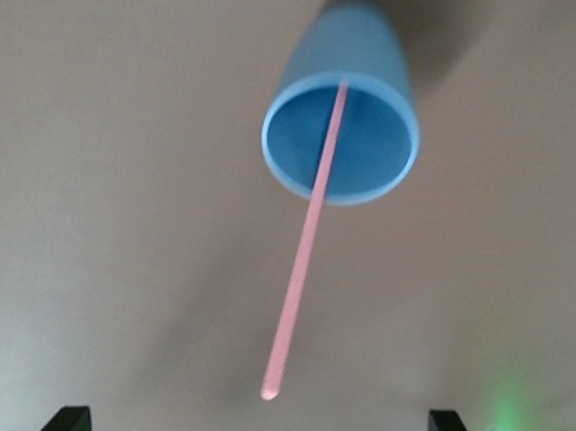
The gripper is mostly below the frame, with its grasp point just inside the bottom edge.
How much farther forward along the tool axis is the blue cup than the fingertips? -> 13.0 cm
up or down, gripper frame, gripper line to the blue cup, how far -> up 12.9 cm
Quick one: is the blue cup leftward of the tool tip? -> no
